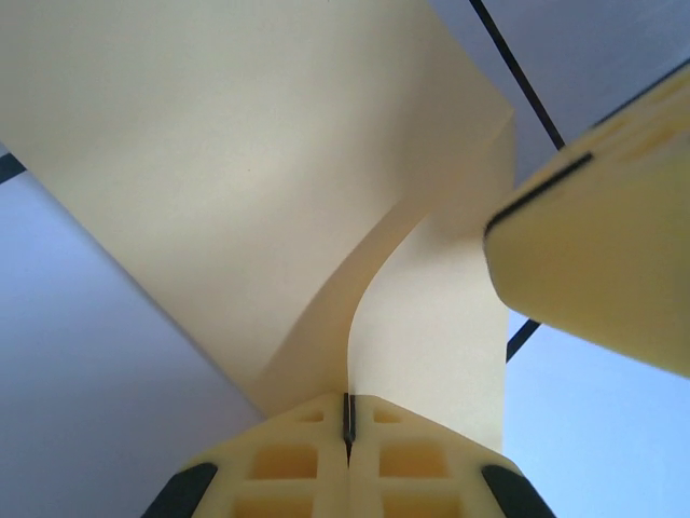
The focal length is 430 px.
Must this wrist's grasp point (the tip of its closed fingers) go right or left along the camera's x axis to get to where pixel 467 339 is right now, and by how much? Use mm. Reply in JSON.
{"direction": "right", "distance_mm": 30}

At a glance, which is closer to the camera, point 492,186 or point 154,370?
point 154,370

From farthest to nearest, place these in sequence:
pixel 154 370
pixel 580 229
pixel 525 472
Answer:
pixel 525 472
pixel 154 370
pixel 580 229

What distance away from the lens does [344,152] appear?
0.100 m

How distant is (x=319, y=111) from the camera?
99 millimetres

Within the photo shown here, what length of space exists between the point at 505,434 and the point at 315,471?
63 millimetres

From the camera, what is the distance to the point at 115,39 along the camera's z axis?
0.275 ft

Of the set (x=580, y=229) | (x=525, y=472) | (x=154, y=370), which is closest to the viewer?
(x=580, y=229)

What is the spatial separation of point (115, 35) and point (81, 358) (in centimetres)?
6.3

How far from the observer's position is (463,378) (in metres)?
0.107

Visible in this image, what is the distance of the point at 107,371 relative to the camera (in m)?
0.080

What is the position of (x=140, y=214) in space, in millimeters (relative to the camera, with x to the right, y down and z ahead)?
(-40, -9, 84)

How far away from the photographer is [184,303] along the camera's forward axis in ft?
0.281

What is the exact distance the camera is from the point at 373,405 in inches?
3.35

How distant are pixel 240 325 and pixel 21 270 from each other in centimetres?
4.1

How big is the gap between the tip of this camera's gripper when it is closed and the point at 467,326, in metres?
0.038

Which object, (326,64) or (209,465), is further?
(326,64)

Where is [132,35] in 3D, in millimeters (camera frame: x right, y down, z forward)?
(-42, -46, 85)

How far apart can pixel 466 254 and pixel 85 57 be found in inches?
3.70

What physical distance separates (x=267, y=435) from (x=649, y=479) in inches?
5.04

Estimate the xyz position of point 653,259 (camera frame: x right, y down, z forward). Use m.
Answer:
(0.040, 0.000, 0.054)

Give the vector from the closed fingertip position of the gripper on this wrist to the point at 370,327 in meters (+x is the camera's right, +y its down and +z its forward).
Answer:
(0.005, -0.019, 0.005)

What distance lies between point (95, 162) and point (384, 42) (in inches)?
2.86

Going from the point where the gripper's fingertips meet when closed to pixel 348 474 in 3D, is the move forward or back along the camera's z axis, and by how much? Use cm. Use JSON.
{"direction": "back", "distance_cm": 3.2}

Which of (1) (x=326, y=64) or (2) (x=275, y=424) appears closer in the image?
(2) (x=275, y=424)

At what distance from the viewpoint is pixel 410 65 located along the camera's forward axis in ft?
0.357

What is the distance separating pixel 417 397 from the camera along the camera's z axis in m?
0.102
